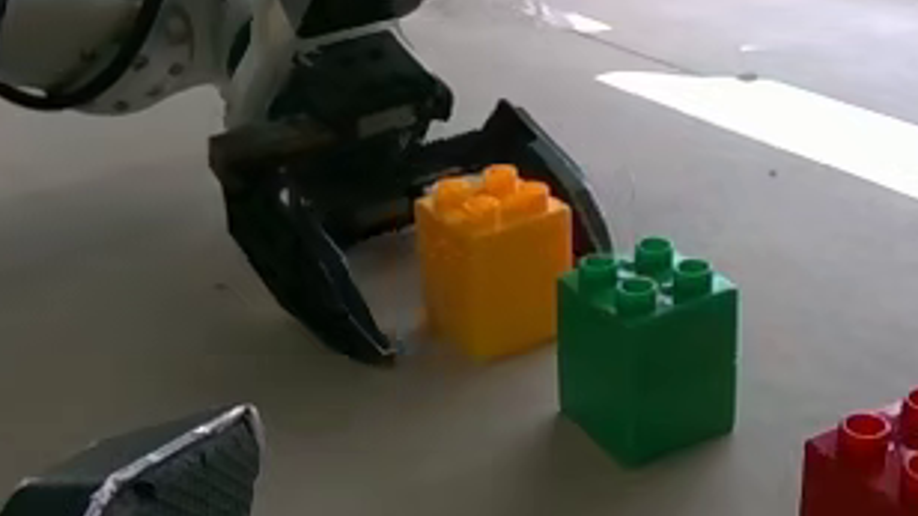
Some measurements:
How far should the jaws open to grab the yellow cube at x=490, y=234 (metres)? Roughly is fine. 0.04
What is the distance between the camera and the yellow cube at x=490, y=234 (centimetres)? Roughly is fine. 30
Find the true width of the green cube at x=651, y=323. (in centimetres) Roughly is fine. 4
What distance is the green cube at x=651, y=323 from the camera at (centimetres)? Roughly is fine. 26
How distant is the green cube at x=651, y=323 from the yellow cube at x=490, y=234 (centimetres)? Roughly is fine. 6
